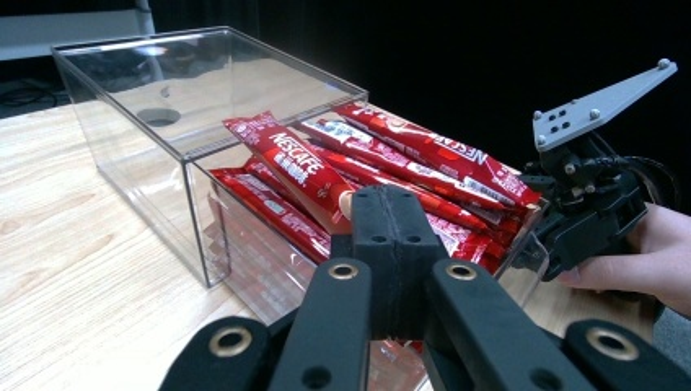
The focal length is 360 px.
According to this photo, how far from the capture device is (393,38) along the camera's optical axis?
70.9 cm

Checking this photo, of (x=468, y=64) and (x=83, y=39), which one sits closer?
(x=468, y=64)

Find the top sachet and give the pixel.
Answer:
[290,163]

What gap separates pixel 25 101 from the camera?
148.2 centimetres

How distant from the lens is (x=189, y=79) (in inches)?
13.64

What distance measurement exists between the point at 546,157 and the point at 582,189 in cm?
3.4

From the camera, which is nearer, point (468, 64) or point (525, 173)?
point (525, 173)

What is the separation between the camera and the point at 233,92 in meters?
0.389

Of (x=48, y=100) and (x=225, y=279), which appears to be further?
(x=48, y=100)

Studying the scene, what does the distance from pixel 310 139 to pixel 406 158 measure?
0.064 m

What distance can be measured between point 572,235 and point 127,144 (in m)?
0.299

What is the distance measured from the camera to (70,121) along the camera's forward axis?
383mm

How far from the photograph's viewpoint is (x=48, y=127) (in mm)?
368

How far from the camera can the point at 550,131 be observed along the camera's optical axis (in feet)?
0.779

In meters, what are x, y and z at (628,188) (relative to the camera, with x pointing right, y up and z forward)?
(0.185, 0.005, 0.230)

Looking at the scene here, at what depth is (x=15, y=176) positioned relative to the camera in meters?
0.307

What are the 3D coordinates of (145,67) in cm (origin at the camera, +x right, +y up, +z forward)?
(-17.7, 11.4, 31.0)

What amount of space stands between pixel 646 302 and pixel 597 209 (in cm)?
13.1
